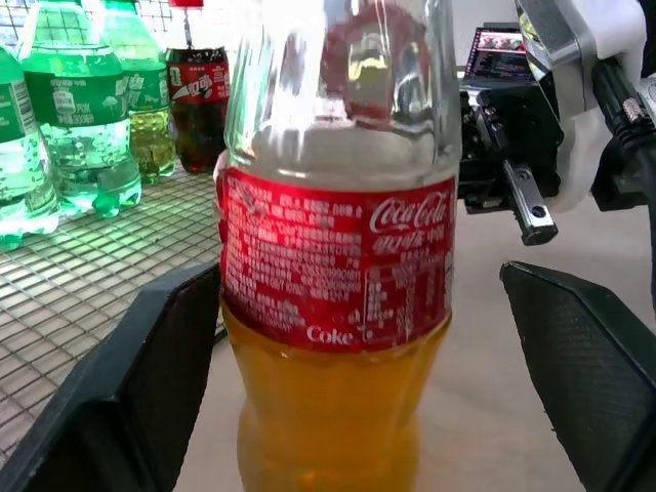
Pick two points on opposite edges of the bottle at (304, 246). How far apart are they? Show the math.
Physical span ≈ 4.9 cm
Edge pixels: (223, 246), (452, 246)
Span in pixels = 452 − 223 = 229 px
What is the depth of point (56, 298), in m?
0.211
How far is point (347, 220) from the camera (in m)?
0.074
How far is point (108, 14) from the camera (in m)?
0.301
